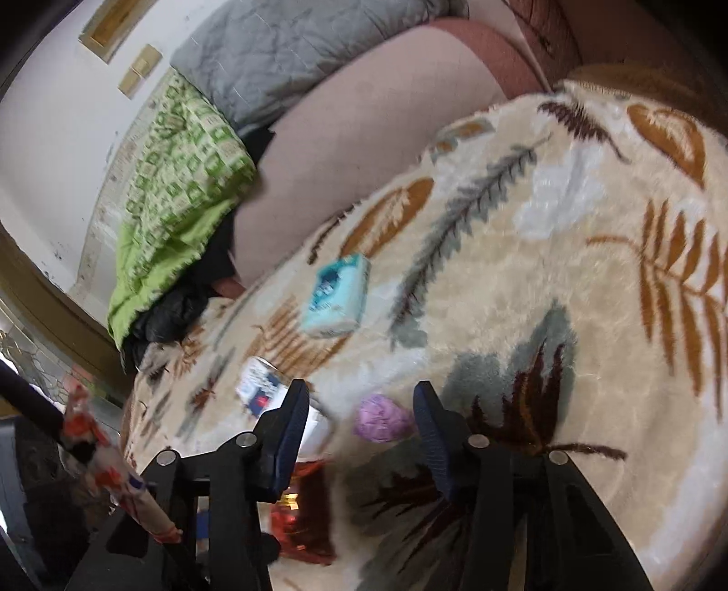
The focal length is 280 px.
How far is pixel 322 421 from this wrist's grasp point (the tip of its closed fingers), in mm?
59

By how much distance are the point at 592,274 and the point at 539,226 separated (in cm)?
5.7

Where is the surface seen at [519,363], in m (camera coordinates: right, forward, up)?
(0.080, 0.122, -0.025)

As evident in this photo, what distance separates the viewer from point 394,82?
0.328 meters

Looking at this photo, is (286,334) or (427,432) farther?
(286,334)

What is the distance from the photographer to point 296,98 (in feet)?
1.341

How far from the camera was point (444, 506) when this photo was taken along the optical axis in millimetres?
106

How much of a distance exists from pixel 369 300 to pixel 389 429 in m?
0.120

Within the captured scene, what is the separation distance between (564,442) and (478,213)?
7.21 inches

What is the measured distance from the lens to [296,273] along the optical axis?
37.7 cm

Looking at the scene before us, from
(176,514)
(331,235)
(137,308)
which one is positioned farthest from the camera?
(137,308)

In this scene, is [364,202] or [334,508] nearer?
[334,508]

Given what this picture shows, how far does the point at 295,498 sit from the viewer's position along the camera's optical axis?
138mm

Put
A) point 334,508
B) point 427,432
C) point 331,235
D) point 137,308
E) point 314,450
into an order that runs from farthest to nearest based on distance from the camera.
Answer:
1. point 137,308
2. point 331,235
3. point 314,450
4. point 334,508
5. point 427,432

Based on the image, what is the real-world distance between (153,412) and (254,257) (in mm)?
438

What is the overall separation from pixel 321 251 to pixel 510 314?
0.273 m

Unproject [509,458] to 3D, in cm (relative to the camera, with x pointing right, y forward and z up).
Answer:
(4.3, 6.4, -4.2)

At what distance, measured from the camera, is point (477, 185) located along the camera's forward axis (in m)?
0.227

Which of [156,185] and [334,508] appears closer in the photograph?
[334,508]

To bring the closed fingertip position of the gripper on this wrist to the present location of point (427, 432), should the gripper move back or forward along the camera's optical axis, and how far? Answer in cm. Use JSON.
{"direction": "back", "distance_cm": 3.6}

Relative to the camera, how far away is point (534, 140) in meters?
0.208

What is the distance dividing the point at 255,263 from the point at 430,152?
0.370 meters

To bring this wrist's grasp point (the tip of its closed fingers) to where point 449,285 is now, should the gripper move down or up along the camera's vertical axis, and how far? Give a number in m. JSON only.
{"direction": "up", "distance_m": 0.057}

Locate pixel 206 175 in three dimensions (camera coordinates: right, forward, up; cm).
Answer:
(-25.9, 38.1, 23.7)

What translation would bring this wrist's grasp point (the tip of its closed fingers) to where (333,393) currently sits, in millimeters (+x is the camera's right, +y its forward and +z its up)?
(-20, 72, -22)

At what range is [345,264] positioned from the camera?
0.836 feet

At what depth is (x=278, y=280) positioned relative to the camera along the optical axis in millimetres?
407
